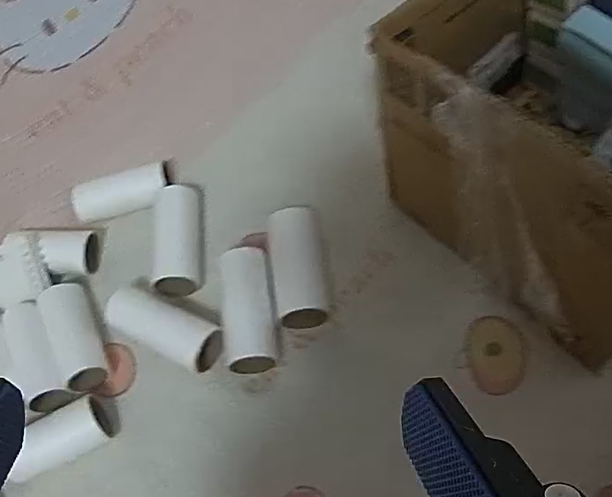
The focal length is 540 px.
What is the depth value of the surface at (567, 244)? The depth is 331 mm.
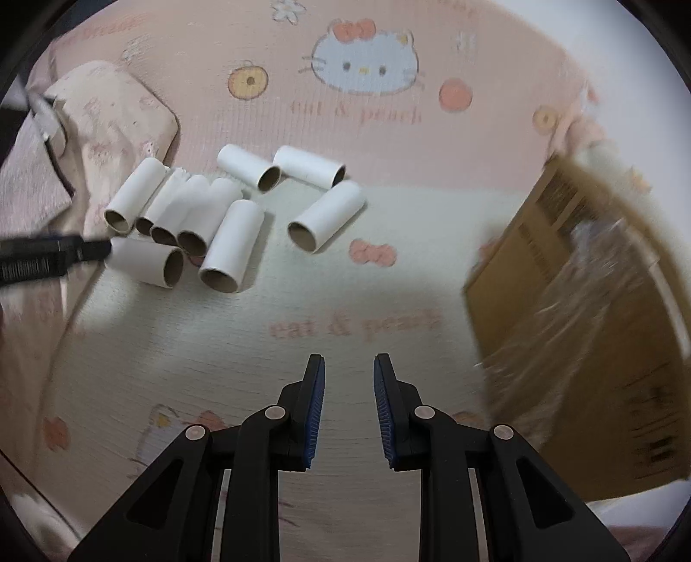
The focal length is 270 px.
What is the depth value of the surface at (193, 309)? The depth is 231 mm.
